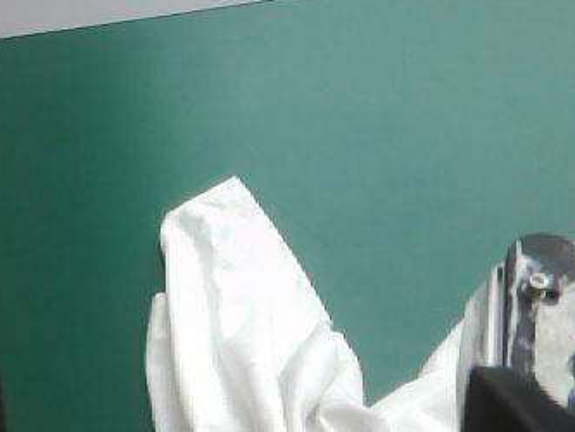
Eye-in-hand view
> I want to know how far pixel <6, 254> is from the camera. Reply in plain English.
I'd estimate 52.2 cm.
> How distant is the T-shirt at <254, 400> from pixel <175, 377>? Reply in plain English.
Approximately 4.8 cm.
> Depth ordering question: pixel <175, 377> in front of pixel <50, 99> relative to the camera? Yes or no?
Yes
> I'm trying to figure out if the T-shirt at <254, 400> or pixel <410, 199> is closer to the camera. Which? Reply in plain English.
the T-shirt at <254, 400>
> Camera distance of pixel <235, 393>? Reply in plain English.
42.8 cm from the camera.
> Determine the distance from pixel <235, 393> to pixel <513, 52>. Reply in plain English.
Approximately 36.7 cm.
